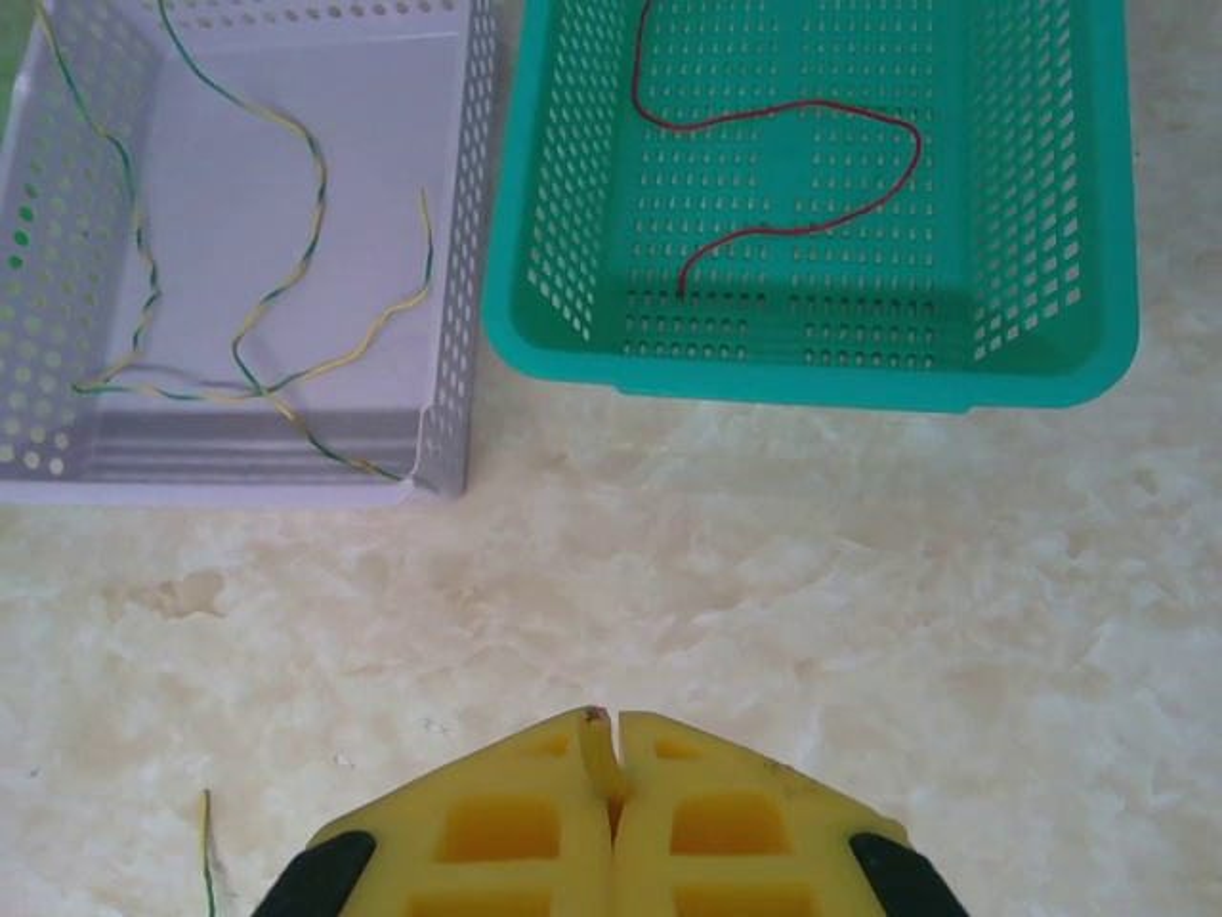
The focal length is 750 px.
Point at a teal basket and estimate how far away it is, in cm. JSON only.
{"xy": [982, 291], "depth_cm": 38.2}
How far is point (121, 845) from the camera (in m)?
0.394
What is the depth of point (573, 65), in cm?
37.9
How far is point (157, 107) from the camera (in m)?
0.493
